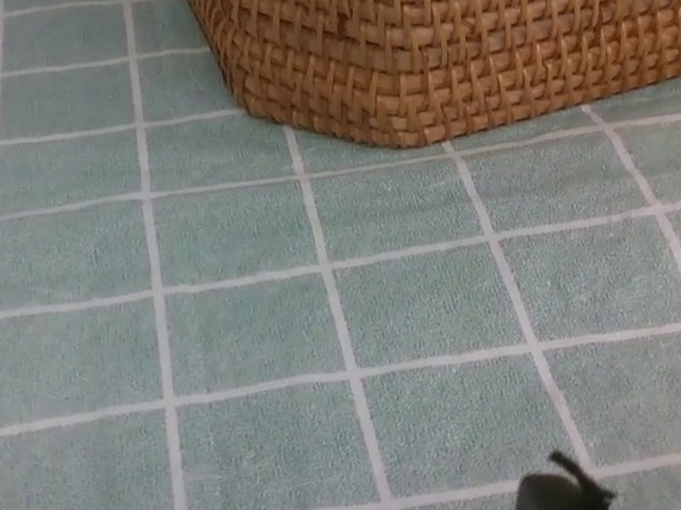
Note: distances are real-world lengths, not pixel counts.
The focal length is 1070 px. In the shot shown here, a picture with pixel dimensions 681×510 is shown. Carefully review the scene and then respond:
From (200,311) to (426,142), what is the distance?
0.097 m

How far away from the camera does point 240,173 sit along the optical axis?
341 mm

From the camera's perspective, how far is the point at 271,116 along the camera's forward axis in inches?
13.96

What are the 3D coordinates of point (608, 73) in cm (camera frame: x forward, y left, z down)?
(35.6, -8.6, -5.8)

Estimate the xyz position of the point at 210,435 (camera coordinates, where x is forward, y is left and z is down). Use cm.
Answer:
(26.7, 3.3, 4.5)

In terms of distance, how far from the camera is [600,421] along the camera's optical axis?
27.1cm

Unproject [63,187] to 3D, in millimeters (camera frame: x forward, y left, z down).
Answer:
(336, 87, -21)

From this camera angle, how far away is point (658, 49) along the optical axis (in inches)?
14.04

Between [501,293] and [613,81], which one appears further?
[613,81]

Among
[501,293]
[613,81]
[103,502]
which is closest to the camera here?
[103,502]

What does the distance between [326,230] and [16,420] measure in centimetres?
10.6

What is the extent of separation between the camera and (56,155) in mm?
347

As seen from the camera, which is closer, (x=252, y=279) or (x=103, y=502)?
(x=103, y=502)

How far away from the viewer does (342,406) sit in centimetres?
27.4

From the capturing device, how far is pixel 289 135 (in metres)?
0.354

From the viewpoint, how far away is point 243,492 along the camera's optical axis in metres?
0.256

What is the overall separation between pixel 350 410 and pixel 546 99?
0.443ft

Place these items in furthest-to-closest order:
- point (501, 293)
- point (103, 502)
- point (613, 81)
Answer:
1. point (613, 81)
2. point (501, 293)
3. point (103, 502)

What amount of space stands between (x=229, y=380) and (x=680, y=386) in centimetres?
11.4

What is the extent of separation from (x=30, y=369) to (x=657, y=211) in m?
0.186

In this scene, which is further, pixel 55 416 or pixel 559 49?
pixel 559 49

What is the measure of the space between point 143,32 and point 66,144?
0.068 m

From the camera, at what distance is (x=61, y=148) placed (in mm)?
350
